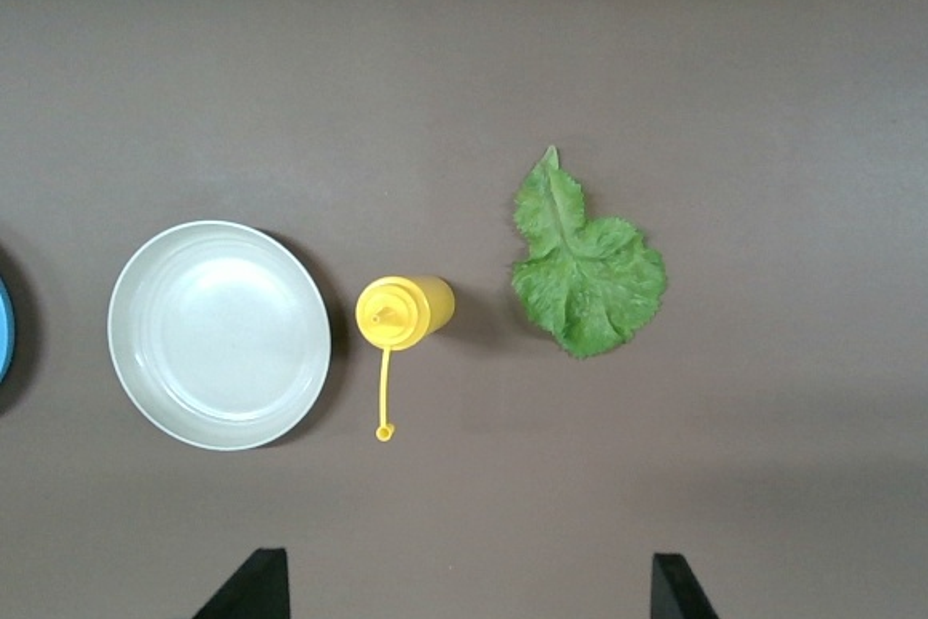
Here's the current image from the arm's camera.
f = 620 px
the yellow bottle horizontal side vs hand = left
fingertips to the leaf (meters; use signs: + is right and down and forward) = +0.074, -0.067, +0.358
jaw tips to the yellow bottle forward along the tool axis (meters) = 0.228
